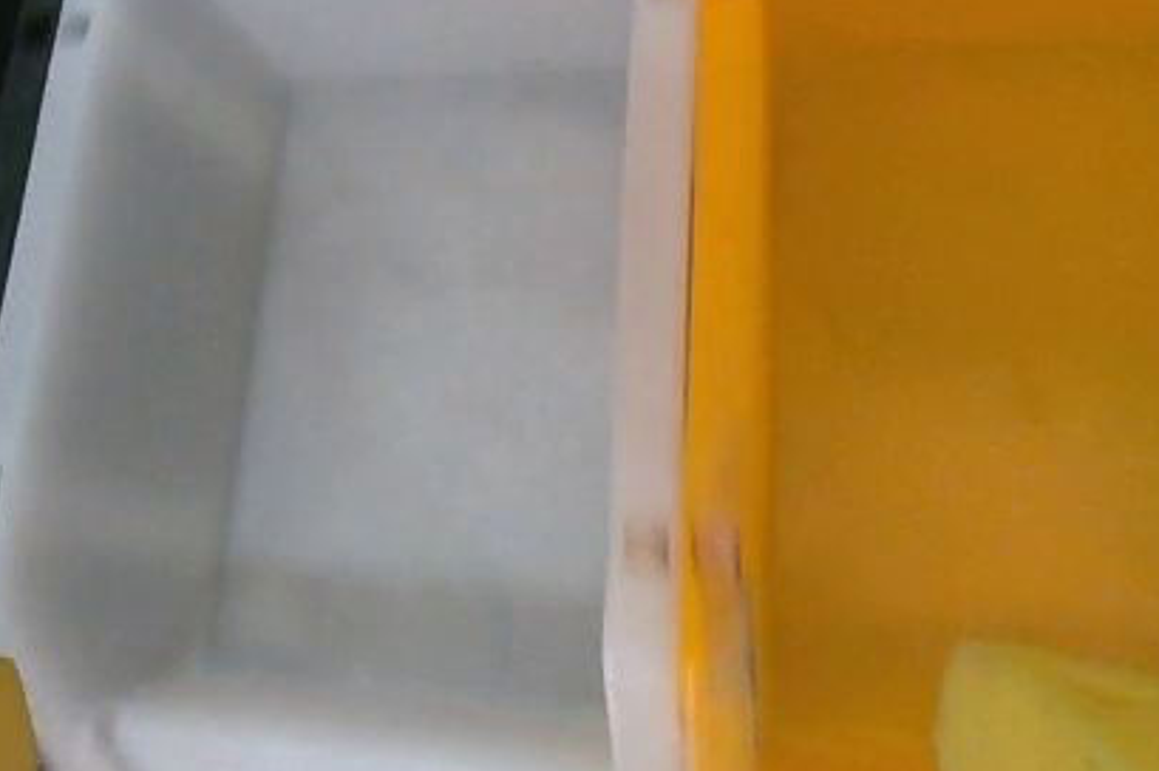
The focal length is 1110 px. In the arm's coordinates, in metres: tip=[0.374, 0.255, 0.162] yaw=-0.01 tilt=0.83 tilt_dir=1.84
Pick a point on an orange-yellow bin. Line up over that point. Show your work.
Orange-yellow bin: pixel (1030, 375)
Spot straight below the gripper: (621, 694)
Gap right in the picture ≈ 0.072 m
Gap up in the picture ≈ 0.057 m
Picture right, in the arm's axes = (cos(yaw), sin(yaw)) = (cos(-0.01), sin(-0.01)) = (1.000, -0.010)
Picture up, in the arm's axes = (-sin(yaw), cos(yaw)) = (0.010, 1.000)
Move = gap right * picture right + gap up * picture up = 0.072 * (1.000, -0.010) + 0.057 * (0.010, 1.000) = (0.073, 0.056) m
Target = tip + move = (0.374, 0.255) + (0.073, 0.056) = (0.447, 0.311) m
Length of the move = sqrt(0.073^2 + 0.056^2) = 0.092 m
Lined up already (within 0.02 m)? 0.092 >= 0.02, so no
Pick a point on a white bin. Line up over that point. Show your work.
White bin: pixel (318, 525)
Spot straight below the gripper: (621, 694)
Gap right in the picture ≈ -0.079 m
Gap up in the picture ≈ 0.036 m
Picture right, in the arm's axes = (cos(yaw), sin(yaw)) = (cos(-0.01), sin(-0.01)) = (1.000, -0.010)
Picture up, in the arm's axes = (-sin(yaw), cos(yaw)) = (0.010, 1.000)
Move = gap right * picture right + gap up * picture up = -0.079 * (1.000, -0.010) + 0.036 * (0.010, 1.000) = (-0.079, 0.037) m
Target = tip + move = (0.374, 0.255) + (-0.079, 0.037) = (0.295, 0.292) m
Length of the move = sqrt((-0.079)^2 + 0.037^2) = 0.087 m
Lined up already (within 0.02 m)? 0.087 >= 0.02, so no
